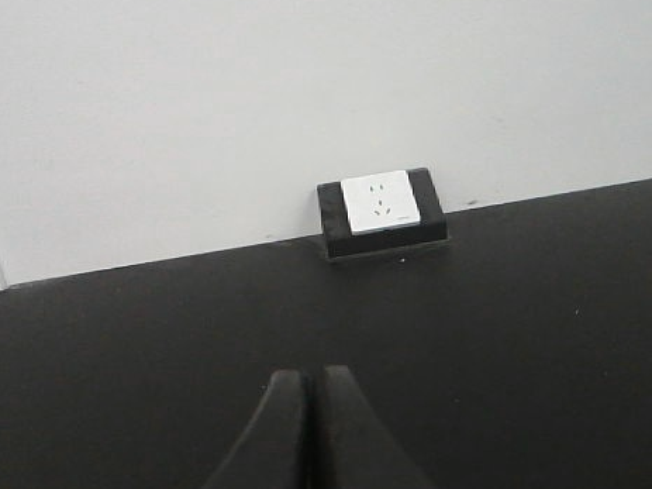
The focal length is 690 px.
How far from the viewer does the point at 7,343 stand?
28.96 inches

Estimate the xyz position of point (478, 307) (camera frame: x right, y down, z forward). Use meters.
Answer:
(0.146, 0.061, 0.667)

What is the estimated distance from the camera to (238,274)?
0.823 metres

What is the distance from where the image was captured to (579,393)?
20.67 inches

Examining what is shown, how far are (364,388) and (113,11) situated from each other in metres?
0.517

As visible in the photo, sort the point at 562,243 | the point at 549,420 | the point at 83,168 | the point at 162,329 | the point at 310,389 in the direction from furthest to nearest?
the point at 83,168 > the point at 562,243 > the point at 162,329 > the point at 549,420 > the point at 310,389

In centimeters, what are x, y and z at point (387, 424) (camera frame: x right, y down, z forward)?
(4.6, 13.4, 51.9)

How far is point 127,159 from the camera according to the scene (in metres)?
0.850

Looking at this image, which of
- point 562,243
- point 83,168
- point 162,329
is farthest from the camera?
point 83,168

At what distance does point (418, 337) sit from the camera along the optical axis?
0.631 m

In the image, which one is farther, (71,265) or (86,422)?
(71,265)

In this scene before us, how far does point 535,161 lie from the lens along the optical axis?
2.970 feet

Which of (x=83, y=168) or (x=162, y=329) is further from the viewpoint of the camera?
(x=83, y=168)

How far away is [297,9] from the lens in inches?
31.64

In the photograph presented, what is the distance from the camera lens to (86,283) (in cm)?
85.7

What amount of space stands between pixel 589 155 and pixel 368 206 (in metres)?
0.305

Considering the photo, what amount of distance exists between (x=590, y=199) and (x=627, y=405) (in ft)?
1.427

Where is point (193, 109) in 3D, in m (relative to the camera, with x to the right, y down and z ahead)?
(-0.160, -0.164, 0.836)

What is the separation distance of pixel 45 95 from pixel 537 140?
60.7cm

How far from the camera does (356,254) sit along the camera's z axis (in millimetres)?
826

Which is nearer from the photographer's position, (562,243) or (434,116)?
(562,243)

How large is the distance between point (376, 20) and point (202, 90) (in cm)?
22.3

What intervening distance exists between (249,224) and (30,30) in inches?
13.46
